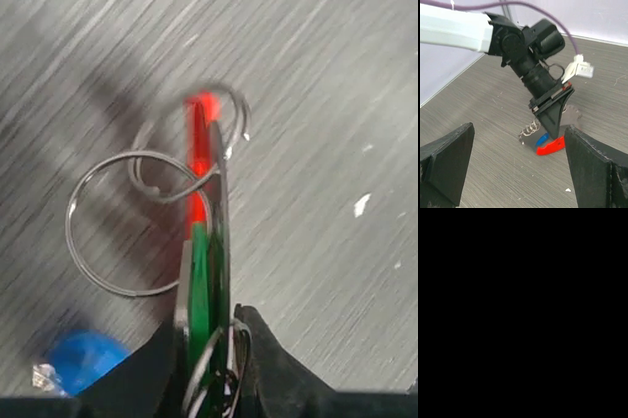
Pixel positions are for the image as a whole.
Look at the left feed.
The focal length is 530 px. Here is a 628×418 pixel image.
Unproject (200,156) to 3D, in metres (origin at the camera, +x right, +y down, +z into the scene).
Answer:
(-0.002, -0.016, 0.160)

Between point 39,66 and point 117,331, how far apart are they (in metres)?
0.088

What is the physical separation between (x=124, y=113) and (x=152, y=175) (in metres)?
0.022

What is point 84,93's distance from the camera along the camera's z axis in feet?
0.453

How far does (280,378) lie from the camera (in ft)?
0.285

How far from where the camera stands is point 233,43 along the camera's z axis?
161mm

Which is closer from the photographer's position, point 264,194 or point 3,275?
point 3,275

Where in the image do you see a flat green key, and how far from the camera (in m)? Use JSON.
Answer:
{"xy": [200, 284], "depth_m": 0.134}

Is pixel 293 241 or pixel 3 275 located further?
pixel 293 241

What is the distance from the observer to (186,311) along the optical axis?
0.126m

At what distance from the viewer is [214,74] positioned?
0.526 ft

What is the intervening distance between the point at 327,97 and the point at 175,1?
74 millimetres

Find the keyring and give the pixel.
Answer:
(198, 148)

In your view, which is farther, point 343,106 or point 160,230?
point 343,106

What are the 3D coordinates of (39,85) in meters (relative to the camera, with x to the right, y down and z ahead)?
(-0.041, -0.029, 0.130)

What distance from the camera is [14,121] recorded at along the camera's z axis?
13.0 centimetres

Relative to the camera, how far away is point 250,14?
161 mm

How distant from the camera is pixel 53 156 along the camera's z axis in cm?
13.9

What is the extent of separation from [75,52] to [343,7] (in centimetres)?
9.7

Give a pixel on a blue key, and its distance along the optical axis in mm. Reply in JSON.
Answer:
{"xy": [80, 358], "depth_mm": 164}
